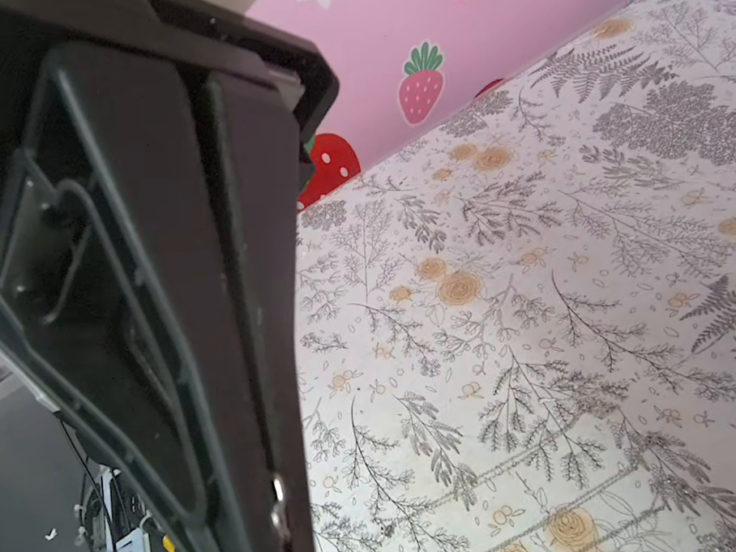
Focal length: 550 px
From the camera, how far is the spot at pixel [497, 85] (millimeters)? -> approx. 829 mm
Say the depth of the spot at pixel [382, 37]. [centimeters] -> approx. 71.5 cm
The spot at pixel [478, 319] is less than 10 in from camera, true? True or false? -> false
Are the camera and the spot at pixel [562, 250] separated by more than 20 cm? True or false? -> true
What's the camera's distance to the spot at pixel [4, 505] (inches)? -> approx. 20.1 in
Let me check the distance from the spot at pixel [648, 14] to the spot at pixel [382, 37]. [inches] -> approx. 12.4 in
